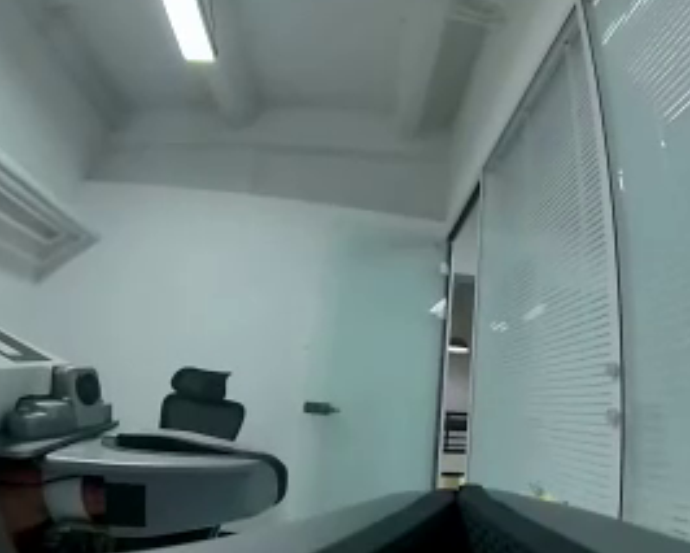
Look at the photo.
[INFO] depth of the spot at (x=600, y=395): 0.69 m
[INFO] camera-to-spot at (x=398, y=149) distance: 3.08 m
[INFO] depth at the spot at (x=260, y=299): 2.70 m
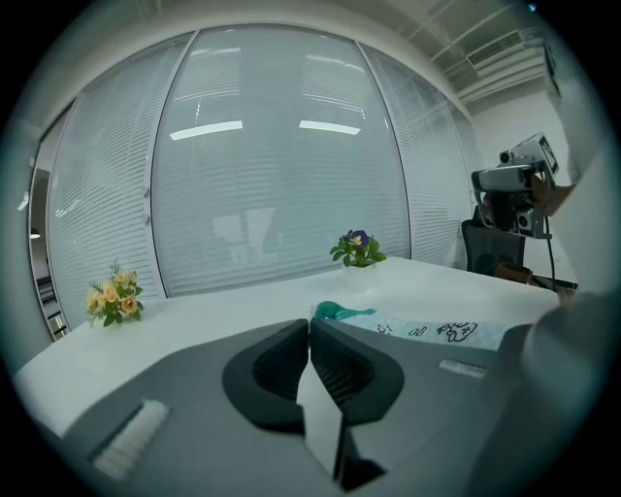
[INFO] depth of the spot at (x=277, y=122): 0.44 m
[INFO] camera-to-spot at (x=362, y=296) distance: 0.32 m
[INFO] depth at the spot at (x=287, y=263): 0.51 m
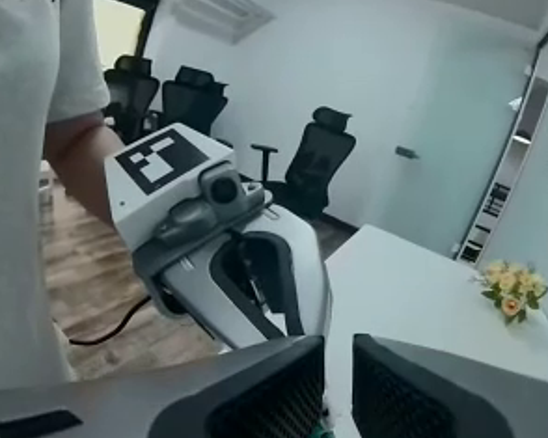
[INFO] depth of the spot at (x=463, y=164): 1.96 m
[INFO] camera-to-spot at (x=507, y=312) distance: 0.47 m
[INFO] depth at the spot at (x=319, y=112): 2.03 m
